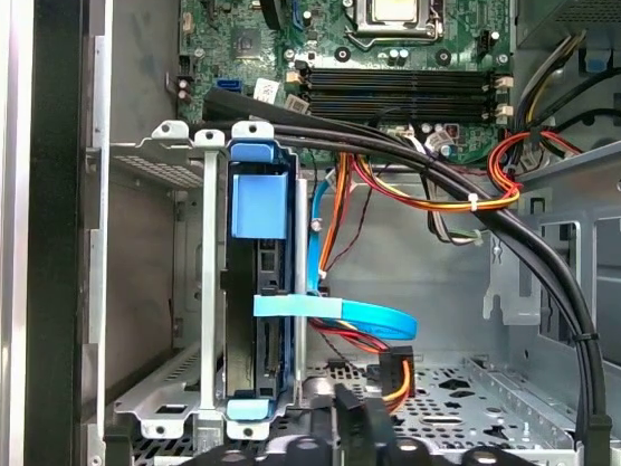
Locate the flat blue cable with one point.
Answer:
(355,316)

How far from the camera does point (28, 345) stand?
0.166 meters

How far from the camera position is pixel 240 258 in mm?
186

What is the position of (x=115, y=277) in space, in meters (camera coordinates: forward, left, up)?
(0.232, 0.101, -0.023)

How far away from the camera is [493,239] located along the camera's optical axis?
0.910ft

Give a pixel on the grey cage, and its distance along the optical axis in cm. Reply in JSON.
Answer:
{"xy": [207, 303], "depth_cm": 18.5}

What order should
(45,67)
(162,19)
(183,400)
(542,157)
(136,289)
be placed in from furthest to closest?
(542,157), (162,19), (136,289), (183,400), (45,67)

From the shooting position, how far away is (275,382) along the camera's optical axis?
18.5cm

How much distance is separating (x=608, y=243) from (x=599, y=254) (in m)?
0.011

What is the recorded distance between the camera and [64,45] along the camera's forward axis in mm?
170

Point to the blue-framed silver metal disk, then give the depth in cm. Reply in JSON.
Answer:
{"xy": [264, 346], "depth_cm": 18.6}

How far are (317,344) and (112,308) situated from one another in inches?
6.28

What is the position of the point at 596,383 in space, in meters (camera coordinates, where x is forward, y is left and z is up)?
(0.193, -0.130, -0.068)

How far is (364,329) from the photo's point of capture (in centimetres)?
18.7

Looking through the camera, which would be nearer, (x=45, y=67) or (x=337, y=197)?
(x=45, y=67)

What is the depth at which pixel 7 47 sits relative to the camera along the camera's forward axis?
351 millimetres

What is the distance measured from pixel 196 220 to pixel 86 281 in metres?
0.169

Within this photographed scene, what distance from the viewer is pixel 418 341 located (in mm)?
335

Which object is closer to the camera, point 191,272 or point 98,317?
point 98,317

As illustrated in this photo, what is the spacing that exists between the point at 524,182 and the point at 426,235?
0.264ft
